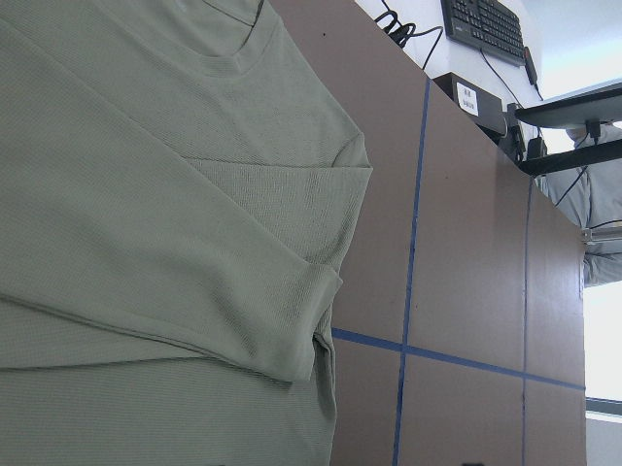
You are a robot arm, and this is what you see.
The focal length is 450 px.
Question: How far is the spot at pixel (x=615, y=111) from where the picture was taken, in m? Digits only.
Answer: 0.853

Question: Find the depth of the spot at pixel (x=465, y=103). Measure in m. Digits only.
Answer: 0.858

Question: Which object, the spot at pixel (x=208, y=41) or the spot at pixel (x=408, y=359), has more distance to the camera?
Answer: spot at pixel (x=408, y=359)

